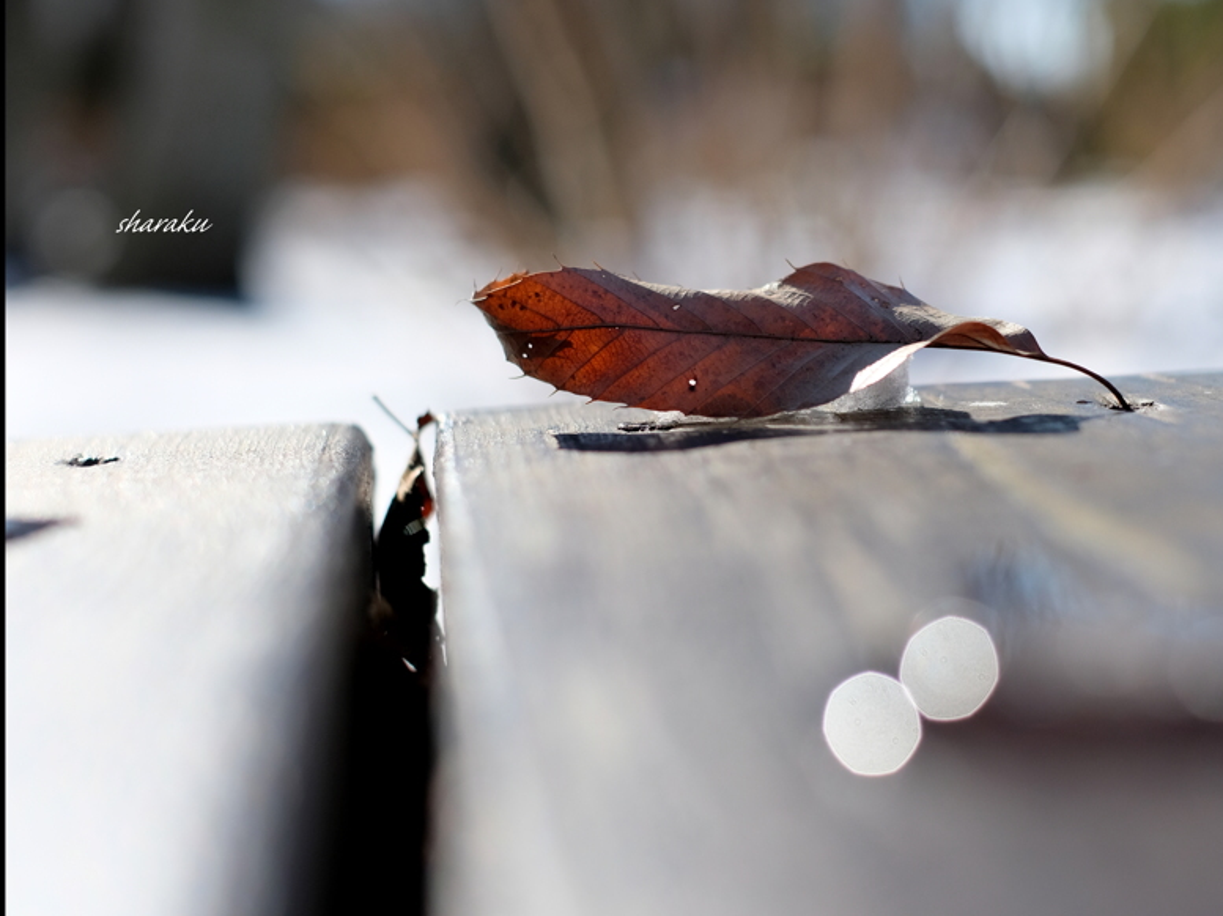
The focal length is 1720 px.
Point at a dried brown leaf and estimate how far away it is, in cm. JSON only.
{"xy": [729, 336], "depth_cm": 30.7}
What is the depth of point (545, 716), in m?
0.165
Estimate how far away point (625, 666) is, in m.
0.176
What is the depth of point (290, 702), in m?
0.178
